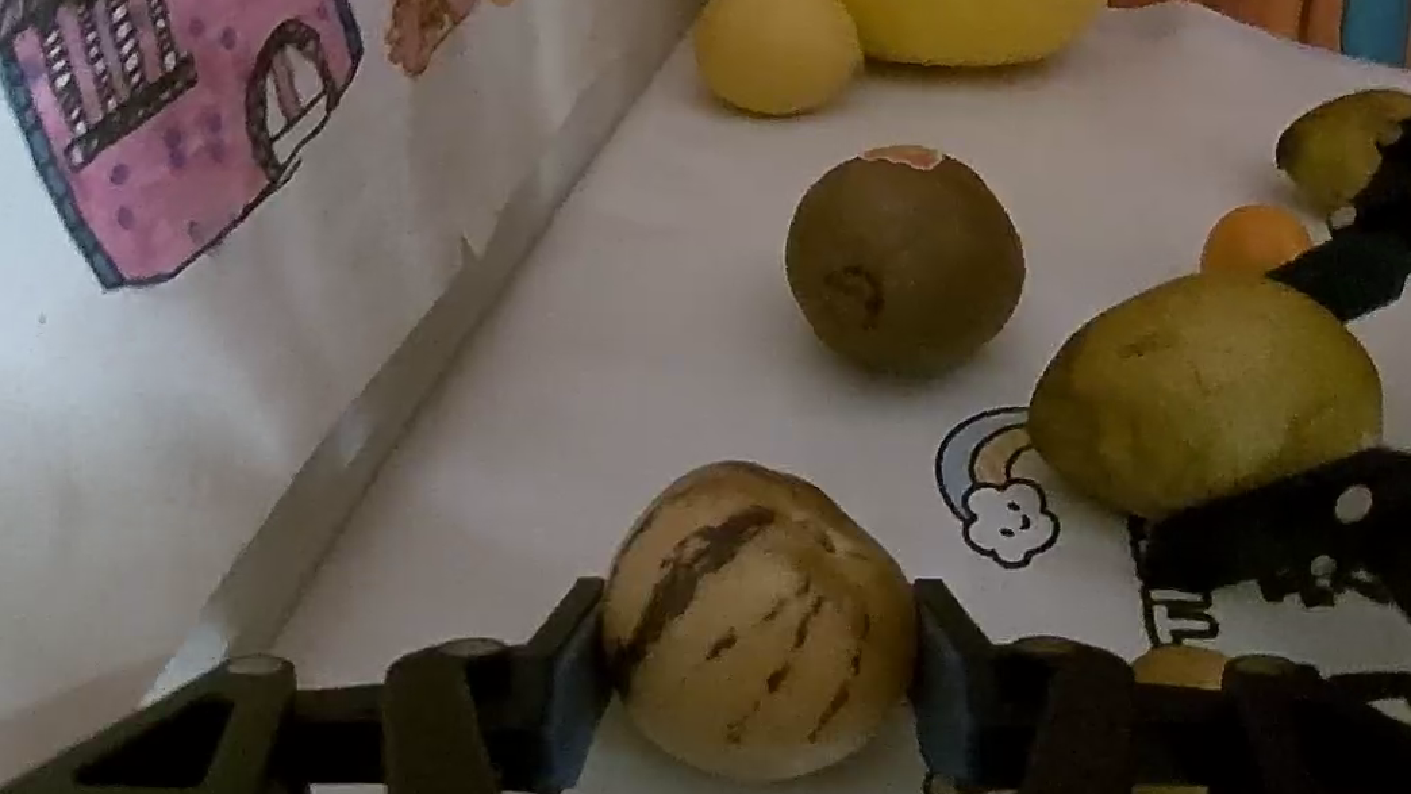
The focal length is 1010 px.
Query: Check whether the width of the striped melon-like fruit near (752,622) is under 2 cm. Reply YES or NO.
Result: NO.
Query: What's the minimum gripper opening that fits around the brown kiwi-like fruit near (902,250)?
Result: 5.3 cm.
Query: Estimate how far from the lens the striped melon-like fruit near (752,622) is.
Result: 12.7 cm.
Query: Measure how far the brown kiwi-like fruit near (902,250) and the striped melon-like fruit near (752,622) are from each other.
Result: 11.1 cm.
